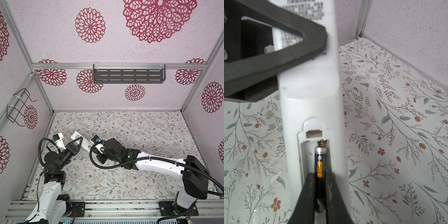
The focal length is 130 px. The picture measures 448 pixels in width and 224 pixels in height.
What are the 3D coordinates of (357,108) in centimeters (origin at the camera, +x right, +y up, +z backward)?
(6.1, 1.0, -37.5)

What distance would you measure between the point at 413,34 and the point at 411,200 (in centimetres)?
50.4

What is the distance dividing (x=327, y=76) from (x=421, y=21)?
542 millimetres

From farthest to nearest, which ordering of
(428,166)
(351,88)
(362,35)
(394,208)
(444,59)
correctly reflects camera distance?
(362,35) > (444,59) > (351,88) > (428,166) > (394,208)

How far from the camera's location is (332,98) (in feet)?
0.294

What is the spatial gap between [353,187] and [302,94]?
9.70 inches

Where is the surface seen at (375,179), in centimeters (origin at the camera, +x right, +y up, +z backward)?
(8.3, -13.4, -28.2)

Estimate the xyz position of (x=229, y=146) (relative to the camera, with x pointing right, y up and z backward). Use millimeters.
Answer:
(-256, -77, -274)

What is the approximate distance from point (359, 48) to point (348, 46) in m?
0.048

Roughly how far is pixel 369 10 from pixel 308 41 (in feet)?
2.128

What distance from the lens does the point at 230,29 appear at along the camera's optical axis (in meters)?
0.069

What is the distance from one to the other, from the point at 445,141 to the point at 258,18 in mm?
441

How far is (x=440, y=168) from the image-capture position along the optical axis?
0.312m

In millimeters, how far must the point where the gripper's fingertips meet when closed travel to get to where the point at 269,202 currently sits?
215

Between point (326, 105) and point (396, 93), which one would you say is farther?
point (396, 93)

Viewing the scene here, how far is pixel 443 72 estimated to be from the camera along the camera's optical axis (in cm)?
47.9

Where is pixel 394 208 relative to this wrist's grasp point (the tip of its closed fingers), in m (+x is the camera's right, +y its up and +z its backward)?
(0.124, -0.124, -0.165)

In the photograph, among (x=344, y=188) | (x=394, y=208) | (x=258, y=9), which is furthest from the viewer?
(x=394, y=208)

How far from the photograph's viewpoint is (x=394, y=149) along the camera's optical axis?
322 millimetres

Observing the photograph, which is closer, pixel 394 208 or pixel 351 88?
pixel 394 208

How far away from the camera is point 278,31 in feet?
0.269

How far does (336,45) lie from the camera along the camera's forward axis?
91 millimetres

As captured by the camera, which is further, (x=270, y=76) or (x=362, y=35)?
(x=362, y=35)

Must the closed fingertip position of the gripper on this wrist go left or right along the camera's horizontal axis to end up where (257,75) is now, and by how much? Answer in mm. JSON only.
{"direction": "left", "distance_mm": 36}

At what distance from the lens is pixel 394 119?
0.369m

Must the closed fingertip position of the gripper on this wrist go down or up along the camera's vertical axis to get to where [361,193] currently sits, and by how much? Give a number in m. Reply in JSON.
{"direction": "down", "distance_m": 0.105}

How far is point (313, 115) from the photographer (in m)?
0.087
